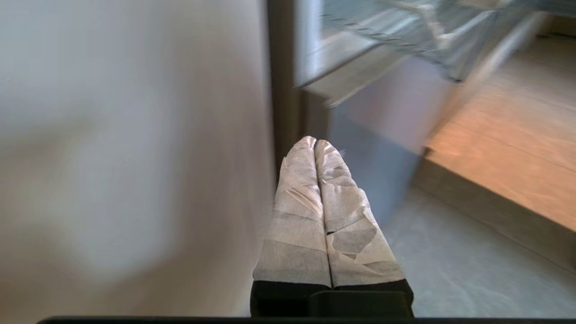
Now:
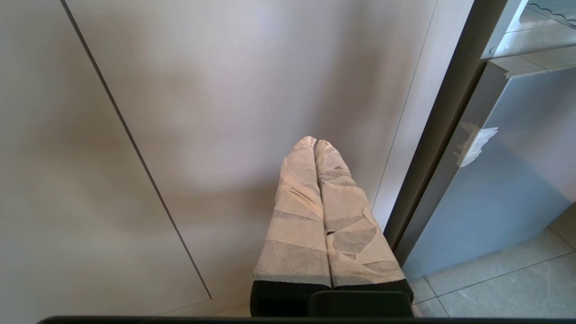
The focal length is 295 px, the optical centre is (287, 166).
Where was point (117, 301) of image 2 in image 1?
out of view
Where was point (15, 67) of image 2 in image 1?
out of view
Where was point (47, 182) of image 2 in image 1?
out of view
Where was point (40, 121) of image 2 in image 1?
out of view
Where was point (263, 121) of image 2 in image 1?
hidden
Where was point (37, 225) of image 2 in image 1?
out of view
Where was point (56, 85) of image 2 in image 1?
out of view
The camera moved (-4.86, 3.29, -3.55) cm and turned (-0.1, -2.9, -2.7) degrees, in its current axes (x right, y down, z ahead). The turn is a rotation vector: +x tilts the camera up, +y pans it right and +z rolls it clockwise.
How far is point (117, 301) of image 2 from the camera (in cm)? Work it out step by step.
In image 1: out of view, so can't triangulate
Depth ≈ 70.1 cm
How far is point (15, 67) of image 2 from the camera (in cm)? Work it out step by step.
In image 1: out of view, so can't triangulate
Depth ≈ 31.1 cm
